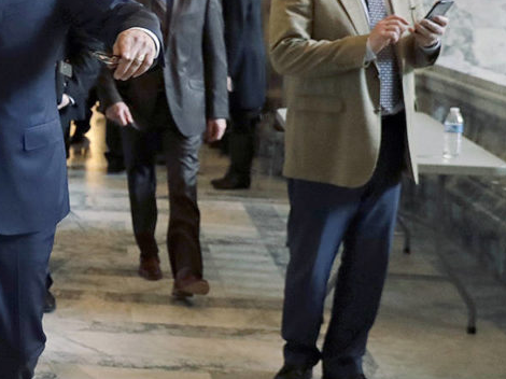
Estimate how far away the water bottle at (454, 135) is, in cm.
560.2
